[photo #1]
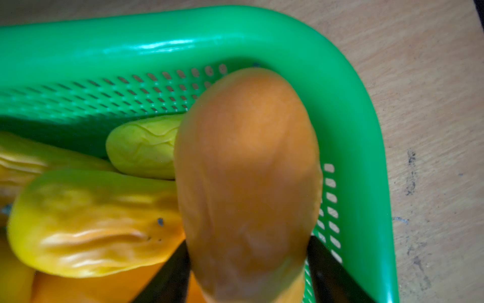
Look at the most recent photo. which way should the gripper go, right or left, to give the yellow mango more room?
right
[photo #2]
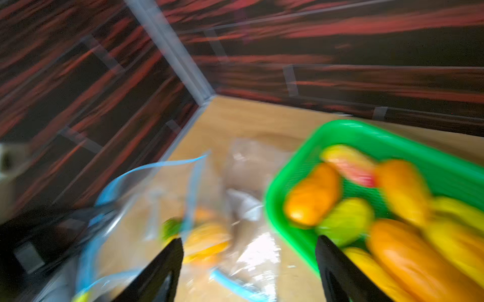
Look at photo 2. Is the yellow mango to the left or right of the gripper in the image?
right
